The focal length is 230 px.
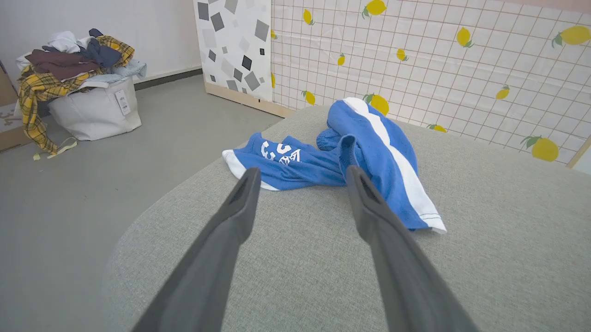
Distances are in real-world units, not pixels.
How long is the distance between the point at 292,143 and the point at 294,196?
3.48 inches

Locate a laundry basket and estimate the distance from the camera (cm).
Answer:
[93, 110], 96.4 cm

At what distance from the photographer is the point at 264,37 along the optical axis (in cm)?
107.5

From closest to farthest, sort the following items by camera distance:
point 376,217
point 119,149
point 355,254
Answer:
point 376,217
point 355,254
point 119,149

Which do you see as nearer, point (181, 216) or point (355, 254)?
point (355, 254)

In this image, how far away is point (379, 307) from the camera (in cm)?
17.5

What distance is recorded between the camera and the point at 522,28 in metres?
0.63

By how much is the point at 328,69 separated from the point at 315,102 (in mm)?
169

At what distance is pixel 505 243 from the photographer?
219 millimetres

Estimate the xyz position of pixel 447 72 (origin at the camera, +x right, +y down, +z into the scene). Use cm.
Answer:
(53.9, -29.4, 77.6)

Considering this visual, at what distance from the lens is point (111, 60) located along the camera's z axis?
93.4cm

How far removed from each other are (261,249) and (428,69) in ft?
2.89

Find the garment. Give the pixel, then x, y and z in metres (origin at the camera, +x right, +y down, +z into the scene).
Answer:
(369,147), at (0.086, -0.010, 0.256)

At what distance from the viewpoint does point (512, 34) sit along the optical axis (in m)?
0.64

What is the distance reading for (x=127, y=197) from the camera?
766mm

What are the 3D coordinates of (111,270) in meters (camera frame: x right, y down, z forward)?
(-0.189, 0.119, 0.224)

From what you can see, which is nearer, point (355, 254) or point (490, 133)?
point (355, 254)

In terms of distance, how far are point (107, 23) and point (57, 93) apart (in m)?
0.68

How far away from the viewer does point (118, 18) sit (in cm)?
128.9
